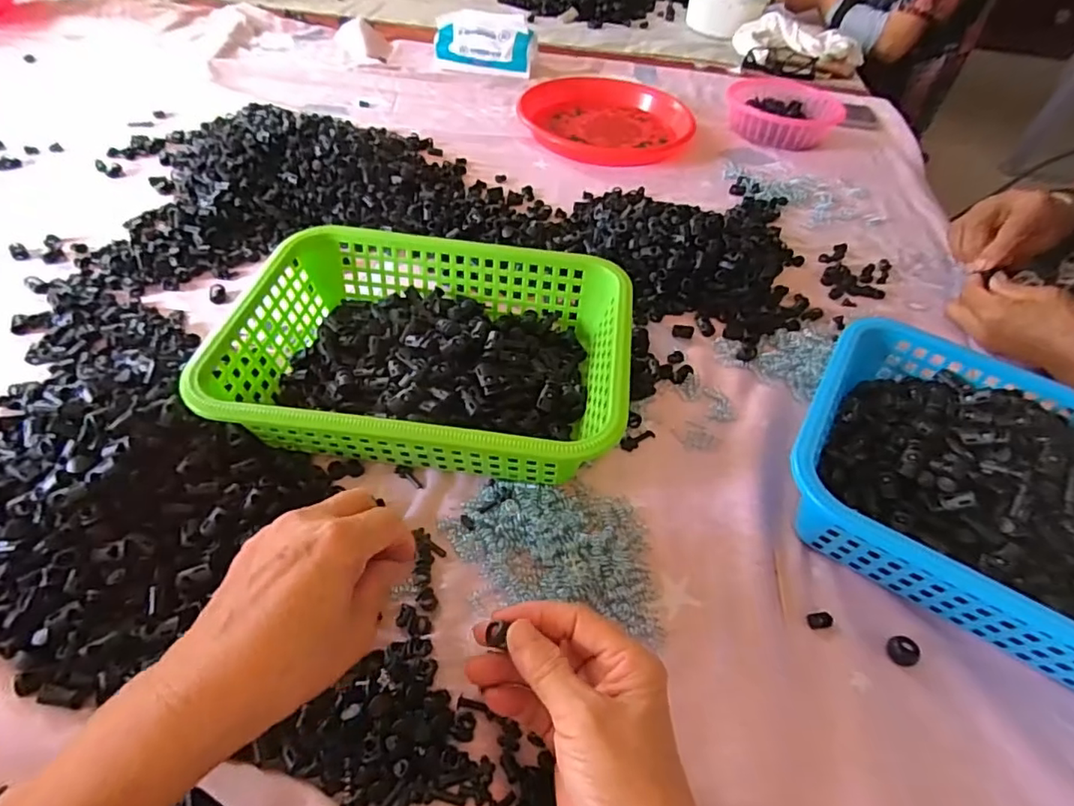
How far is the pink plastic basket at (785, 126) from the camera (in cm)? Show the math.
Opposite edges: (725, 97), (845, 117)
Actual size ≈ 18.5 cm
Size in pixels = √((845 − 725)² + (117 − 97)²) = 122 px
Focal length ≈ 560 px
Distance = focal length × actual size / size in pixels = 560 × 18.5 / 122 = 84.9 cm
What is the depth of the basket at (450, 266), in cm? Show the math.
Opposite edges: (182, 371), (627, 428)
Actual size ≈ 36.2 cm
Size in pixels = √((627 − 182)² + (428 − 371)²) = 449 px
Distance = focal length × actual size / size in pixels = 560 × 36.2 / 449 = 45.1 cm
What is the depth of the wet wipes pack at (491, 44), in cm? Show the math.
Opposite edges: (433, 37), (535, 49)
Actual size ≈ 16.8 cm
Size in pixels = √((535 − 433)² + (49 − 37)²) = 103 px
Distance = focal length × actual size / size in pixels = 560 × 16.8 / 103 = 91.3 cm
